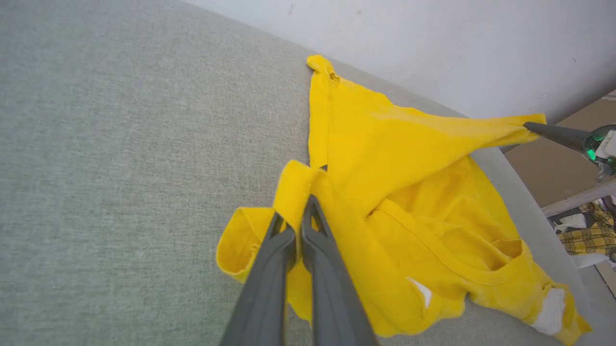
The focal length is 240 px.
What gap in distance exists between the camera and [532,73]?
654mm

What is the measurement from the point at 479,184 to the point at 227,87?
1.104 feet

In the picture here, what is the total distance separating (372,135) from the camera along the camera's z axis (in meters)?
0.222

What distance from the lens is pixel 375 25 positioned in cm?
48.1

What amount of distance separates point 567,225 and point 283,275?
5.515 ft

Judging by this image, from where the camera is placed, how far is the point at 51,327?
9.3cm

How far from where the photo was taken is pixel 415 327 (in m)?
0.126

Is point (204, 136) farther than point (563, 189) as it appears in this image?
No

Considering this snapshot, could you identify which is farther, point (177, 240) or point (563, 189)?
point (563, 189)

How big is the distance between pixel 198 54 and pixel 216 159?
0.123m

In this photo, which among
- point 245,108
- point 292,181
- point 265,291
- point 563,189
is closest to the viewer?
point 265,291

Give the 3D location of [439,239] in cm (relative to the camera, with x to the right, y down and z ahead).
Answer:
(11.8, 5.0, 20.9)

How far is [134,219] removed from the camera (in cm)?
12.3

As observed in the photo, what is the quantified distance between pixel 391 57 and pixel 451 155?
0.440 metres

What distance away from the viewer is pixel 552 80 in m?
0.690

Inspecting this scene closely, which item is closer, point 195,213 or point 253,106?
point 195,213

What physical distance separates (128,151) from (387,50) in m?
0.570

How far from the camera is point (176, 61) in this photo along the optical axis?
197 millimetres

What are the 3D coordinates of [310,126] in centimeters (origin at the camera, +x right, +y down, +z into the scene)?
(0.3, -5.5, 22.5)

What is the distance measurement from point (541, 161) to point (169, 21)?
1.180 m

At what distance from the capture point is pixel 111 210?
0.121 meters

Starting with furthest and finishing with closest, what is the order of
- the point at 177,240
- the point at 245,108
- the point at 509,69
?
the point at 509,69 > the point at 245,108 > the point at 177,240

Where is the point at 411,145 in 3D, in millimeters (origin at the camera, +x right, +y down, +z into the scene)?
(96, -35, 218)
